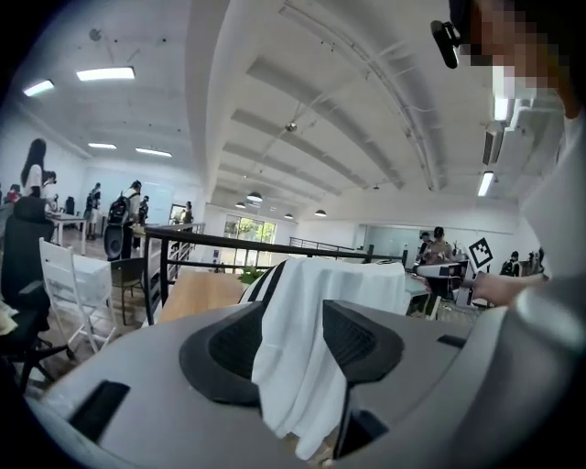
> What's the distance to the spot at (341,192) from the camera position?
258.6 in.
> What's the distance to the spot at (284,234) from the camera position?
297.8 in.
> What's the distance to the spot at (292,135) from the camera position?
132.8 in.
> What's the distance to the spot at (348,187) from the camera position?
239.9 in.
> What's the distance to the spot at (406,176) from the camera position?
146.0 in.
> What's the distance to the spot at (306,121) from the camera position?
106.2 in.
